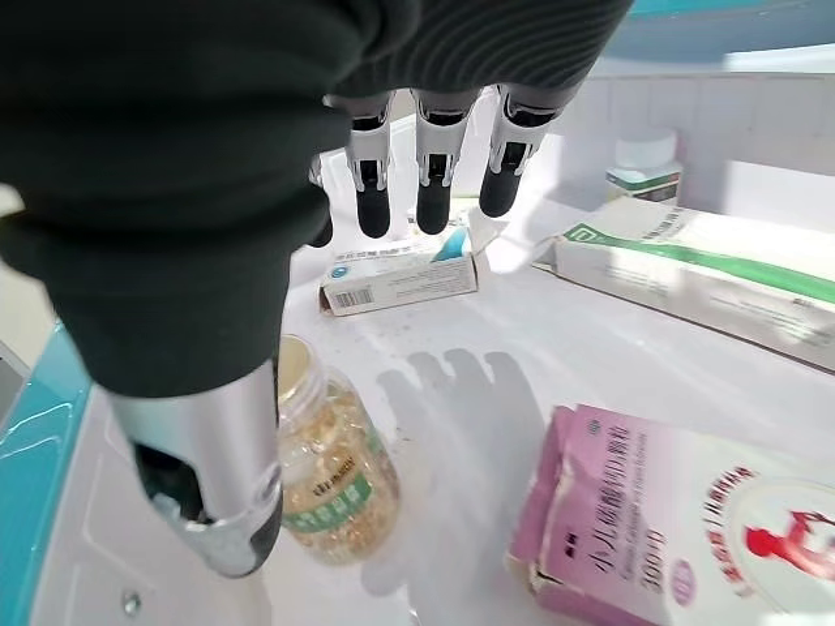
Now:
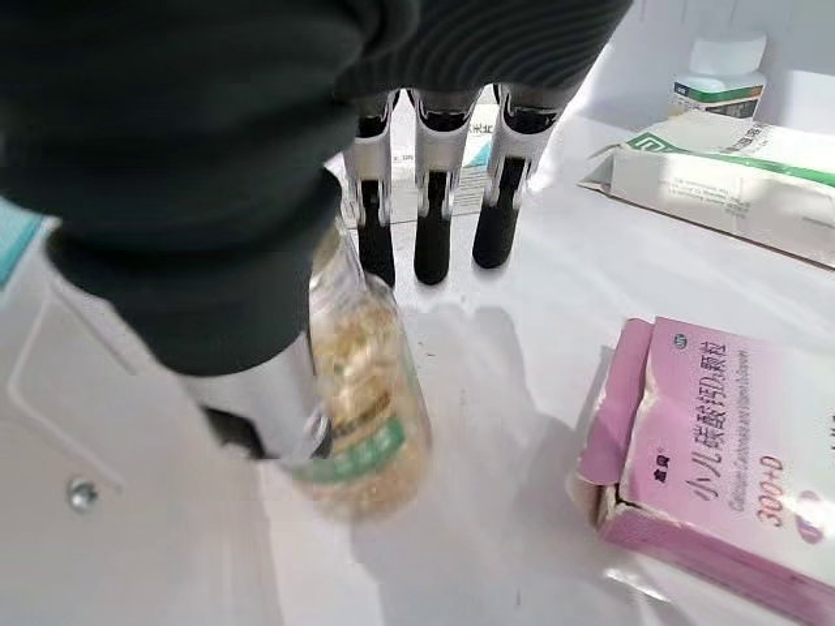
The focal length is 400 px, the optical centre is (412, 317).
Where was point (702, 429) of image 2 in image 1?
[604, 509]
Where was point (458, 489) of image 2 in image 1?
[425, 566]
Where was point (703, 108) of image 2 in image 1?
[631, 195]
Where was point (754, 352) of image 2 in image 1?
[652, 435]
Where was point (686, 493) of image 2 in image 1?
[589, 566]
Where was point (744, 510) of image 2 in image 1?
[632, 579]
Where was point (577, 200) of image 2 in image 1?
[530, 281]
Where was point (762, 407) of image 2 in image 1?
[653, 486]
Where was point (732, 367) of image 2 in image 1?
[633, 449]
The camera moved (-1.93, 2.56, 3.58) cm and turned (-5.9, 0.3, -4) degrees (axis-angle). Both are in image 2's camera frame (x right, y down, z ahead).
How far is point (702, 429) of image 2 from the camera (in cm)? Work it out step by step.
Same point in image 1: (604, 509)
Lens distortion: small
Corrected for the turn = (604, 509) rotated by (5.9, -0.3, 4) degrees = (581, 472)
Shift in x = 581 - 702 = -121 px
Pixels from centre = 581 - 412 = 169 px
Depth = (focal length * move right - pixels from centre * move ahead) / shift = (400 * (-1.93) - 169 * 3.58) / (-121) = (-772 - 605.02) / (-121) = -1377.02 / (-121) = 11.4 cm
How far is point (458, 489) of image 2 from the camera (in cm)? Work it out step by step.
Same point in image 1: (425, 566)
Lens distortion: small
Corrected for the turn = (425, 566) rotated by (5.9, -0.3, 4) degrees = (407, 512)
Shift in x = 407 - 458 = -51 px
Pixels from centre = 407 - 412 = -5 px
Depth = (focal length * move right - pixels from centre * move ahead) / shift = (400 * (-1.93) - (-5) * 3.58) / (-51) = (-772 - (-17.9)) / (-51) = -754.1 / (-51) = 14.8 cm
